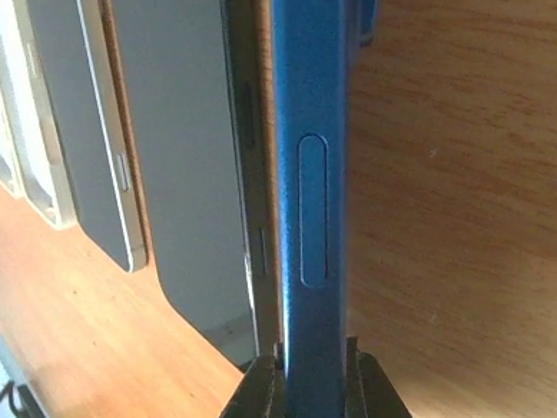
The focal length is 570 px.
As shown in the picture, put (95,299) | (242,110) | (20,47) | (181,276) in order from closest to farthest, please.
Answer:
1. (242,110)
2. (181,276)
3. (20,47)
4. (95,299)

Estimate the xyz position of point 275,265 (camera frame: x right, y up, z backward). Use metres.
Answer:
(-0.001, -0.016, -0.167)

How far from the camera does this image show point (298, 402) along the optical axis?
2.83 inches

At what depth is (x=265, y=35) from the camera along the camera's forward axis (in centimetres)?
14.0

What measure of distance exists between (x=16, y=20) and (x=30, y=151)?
0.094 m

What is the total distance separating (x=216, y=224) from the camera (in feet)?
0.564

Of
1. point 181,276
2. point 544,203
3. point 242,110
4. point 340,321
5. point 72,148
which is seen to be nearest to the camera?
point 340,321

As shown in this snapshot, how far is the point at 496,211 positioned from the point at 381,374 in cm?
3.9

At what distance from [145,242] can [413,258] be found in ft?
0.512

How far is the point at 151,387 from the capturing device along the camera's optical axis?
309 millimetres

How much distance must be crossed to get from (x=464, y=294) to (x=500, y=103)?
0.131ft

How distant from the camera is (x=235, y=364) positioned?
193 mm

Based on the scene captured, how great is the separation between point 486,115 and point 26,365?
2.375ft

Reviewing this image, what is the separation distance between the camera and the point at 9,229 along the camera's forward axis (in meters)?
0.517

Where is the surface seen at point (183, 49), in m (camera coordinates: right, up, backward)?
(-0.026, 0.044, -0.154)

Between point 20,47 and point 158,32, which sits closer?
point 158,32

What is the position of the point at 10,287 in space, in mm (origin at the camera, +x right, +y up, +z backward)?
(-281, -82, -608)

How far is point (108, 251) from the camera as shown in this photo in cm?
27.1

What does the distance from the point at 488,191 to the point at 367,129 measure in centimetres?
3.1

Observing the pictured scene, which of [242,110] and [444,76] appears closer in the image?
[444,76]

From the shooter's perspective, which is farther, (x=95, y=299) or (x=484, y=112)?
(x=95, y=299)

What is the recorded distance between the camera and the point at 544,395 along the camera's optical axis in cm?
10.4

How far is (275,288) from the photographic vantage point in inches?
6.68
